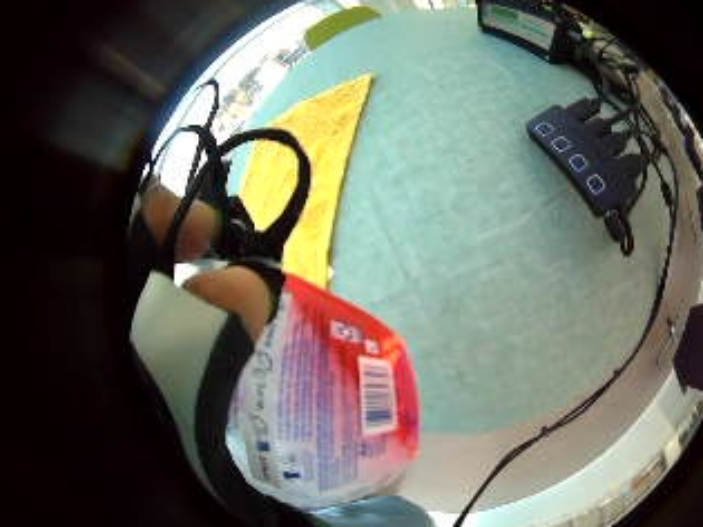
| the surface at (451, 248) depth estimate (centimetres) | 12.0 |
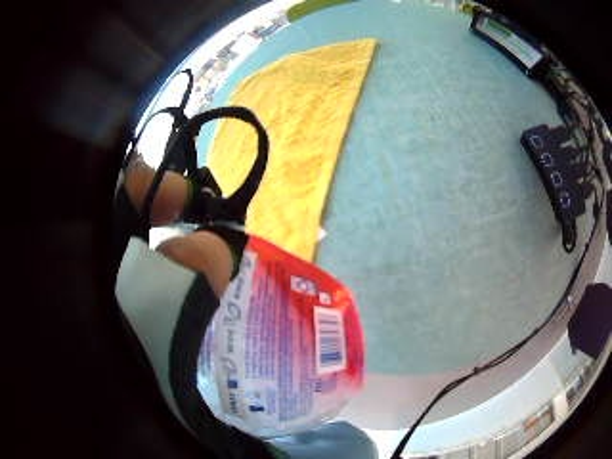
| the surface at (262, 215) depth estimate (centimetres) | 14.9 |
